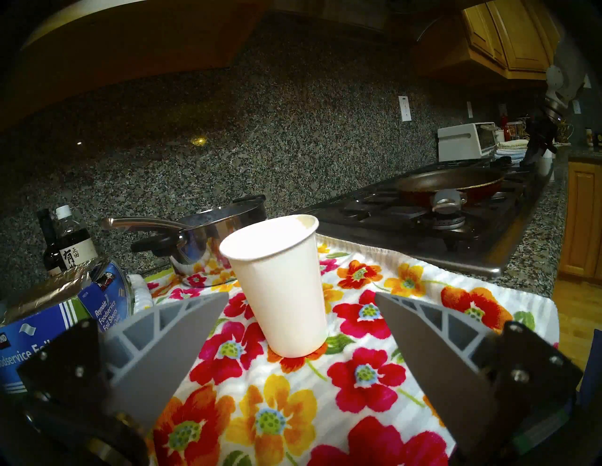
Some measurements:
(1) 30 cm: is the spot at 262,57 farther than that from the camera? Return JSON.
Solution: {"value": true}
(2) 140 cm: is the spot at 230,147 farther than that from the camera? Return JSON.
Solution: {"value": false}
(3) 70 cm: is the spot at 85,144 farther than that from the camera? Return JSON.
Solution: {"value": false}
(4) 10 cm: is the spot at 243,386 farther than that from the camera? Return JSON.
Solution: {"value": true}
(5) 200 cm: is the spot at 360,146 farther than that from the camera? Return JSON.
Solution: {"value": false}
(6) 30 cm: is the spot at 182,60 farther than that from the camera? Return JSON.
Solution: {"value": true}
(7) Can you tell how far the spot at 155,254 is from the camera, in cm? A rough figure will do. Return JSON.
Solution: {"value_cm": 30}
